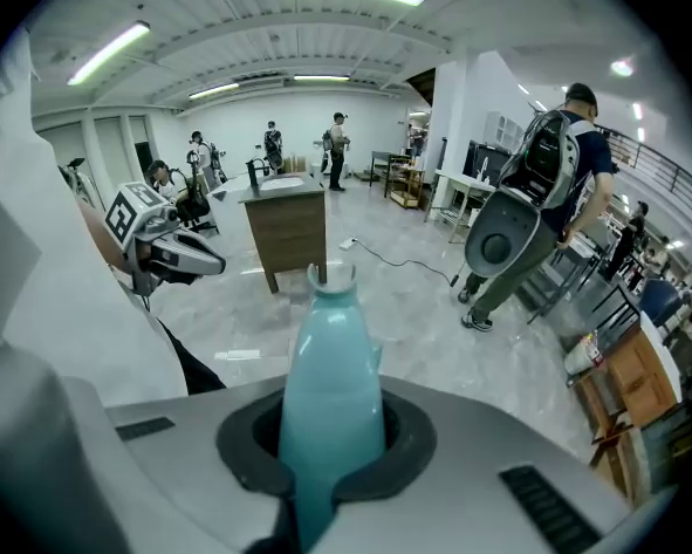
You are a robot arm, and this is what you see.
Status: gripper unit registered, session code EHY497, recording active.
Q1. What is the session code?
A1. The session code is EHY497.

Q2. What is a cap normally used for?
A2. Covering and shading the head

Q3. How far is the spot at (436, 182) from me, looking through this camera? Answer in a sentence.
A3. The picture puts the spot at (436, 182) at a depth of 2.37 metres.

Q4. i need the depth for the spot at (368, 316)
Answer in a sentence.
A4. The camera sees the spot at (368, 316) at a depth of 1.24 metres.

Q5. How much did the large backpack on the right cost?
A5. The photo can't show what the backpack cost.

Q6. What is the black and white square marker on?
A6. The hand-held gripper device on the left

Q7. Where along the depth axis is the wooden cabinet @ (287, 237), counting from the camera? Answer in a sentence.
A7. The depth of the wooden cabinet @ (287, 237) is 1.09 metres.

